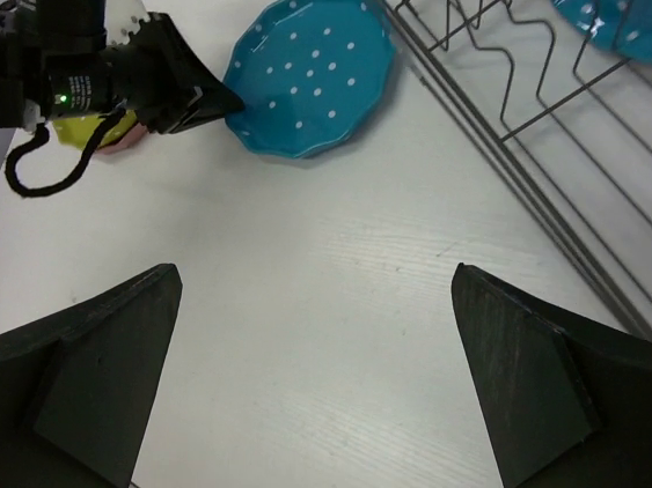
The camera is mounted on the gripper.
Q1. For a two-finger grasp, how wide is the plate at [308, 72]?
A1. My estimate is 7 in.

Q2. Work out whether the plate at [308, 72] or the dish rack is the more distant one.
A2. I'd go with the plate.

